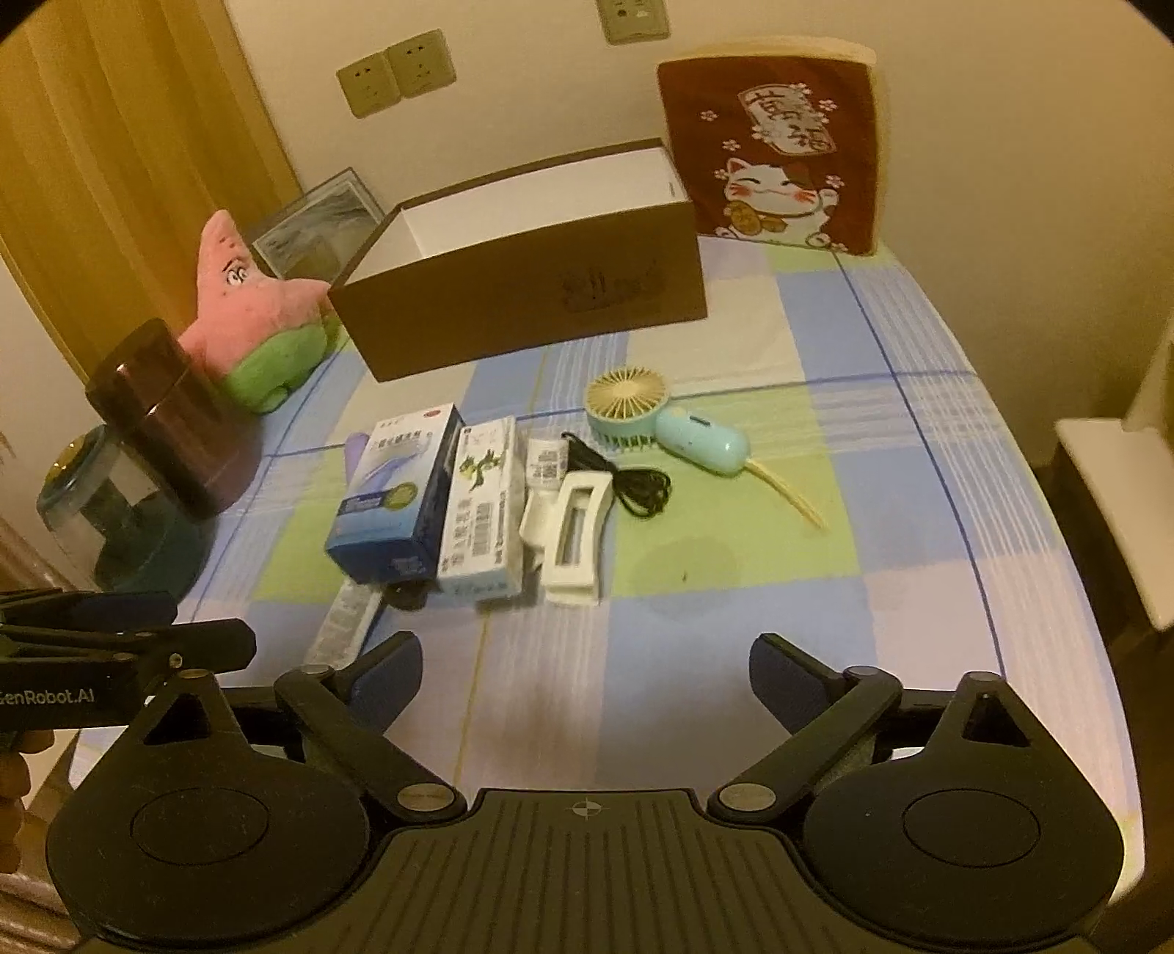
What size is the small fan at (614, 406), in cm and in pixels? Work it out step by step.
True span ≈ 5.7 cm
Edge pixels: (585, 406), (664, 406)
Apparent span = 664 - 585 = 79 px
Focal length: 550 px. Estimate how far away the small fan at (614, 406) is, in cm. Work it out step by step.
Depth = focal length * true span / apparent span = 550 * 5.7 / 79 = 39.7 cm
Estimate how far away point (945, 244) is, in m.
0.682
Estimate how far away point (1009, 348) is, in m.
0.801
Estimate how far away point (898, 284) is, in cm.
45.9
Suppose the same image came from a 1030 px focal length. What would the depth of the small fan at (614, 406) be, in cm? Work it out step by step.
Depth = focal length * true span / apparent span = 1030 * 5.7 / 79 = 74.3 cm
